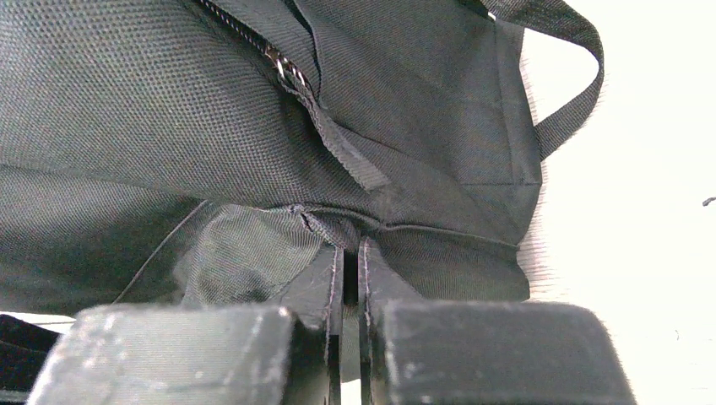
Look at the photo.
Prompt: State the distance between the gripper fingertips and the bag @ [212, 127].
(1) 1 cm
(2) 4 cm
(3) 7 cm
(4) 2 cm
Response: (3) 7 cm

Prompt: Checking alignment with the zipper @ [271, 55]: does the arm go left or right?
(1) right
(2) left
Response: (2) left

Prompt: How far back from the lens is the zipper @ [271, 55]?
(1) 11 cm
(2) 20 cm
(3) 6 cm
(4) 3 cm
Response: (1) 11 cm

